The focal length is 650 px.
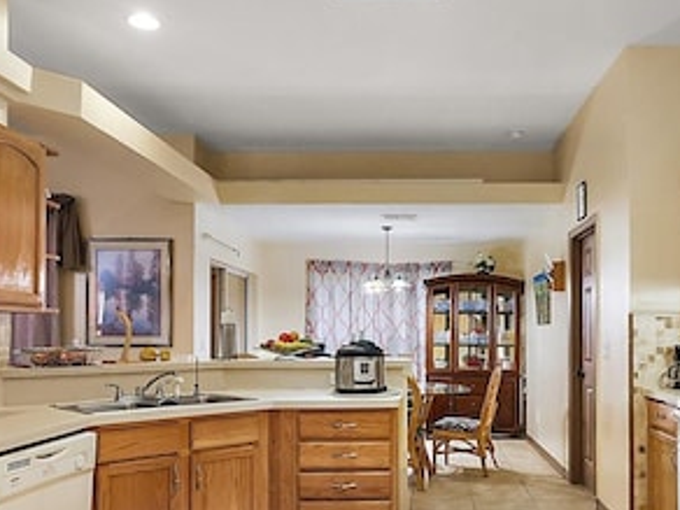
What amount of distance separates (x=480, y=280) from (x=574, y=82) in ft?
11.8

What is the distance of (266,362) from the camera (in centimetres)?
378

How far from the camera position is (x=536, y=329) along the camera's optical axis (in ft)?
22.3

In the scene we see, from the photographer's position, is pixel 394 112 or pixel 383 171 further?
pixel 383 171

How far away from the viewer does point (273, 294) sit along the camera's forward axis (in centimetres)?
822

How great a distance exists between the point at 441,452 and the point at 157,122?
386cm

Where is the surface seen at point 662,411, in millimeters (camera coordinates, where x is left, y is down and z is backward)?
(-1716, 828, -3206)

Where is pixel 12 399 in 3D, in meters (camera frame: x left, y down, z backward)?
(1.48, 0.68, -3.15)

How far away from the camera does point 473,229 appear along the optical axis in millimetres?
7019

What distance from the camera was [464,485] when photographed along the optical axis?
4858 millimetres

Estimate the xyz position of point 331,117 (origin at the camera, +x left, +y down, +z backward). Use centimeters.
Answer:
(3, -100, -504)

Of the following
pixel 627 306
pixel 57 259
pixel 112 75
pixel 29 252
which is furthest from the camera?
pixel 57 259

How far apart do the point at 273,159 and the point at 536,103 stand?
2.39m

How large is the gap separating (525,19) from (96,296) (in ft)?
12.4

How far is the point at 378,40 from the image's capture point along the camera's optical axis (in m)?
3.72

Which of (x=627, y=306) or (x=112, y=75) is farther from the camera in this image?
(x=112, y=75)

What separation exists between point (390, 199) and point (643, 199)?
7.31ft

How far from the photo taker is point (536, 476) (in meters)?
5.08

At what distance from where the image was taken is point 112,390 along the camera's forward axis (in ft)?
10.9

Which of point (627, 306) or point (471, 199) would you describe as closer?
point (627, 306)

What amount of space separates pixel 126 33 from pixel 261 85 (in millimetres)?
916

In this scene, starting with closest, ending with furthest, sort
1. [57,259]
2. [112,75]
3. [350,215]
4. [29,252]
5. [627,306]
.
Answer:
1. [29,252]
2. [627,306]
3. [112,75]
4. [57,259]
5. [350,215]

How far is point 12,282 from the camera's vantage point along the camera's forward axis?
2842mm
